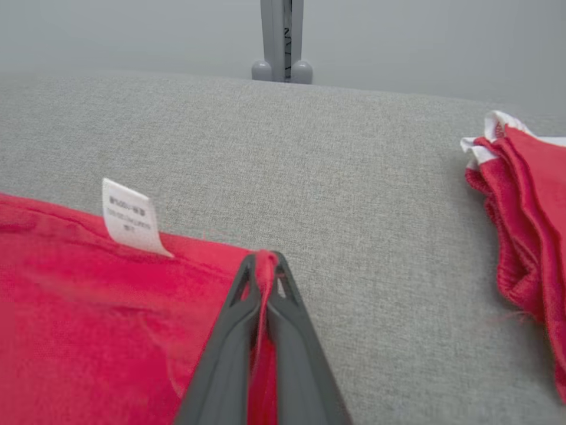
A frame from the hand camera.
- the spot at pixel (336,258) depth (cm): 16.3
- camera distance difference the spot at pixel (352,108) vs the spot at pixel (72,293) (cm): 12.2
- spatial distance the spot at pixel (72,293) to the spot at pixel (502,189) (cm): 23.2
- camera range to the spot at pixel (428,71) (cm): 51.8
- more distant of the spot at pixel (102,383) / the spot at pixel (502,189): spot at pixel (502,189)
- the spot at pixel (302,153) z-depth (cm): 21.9
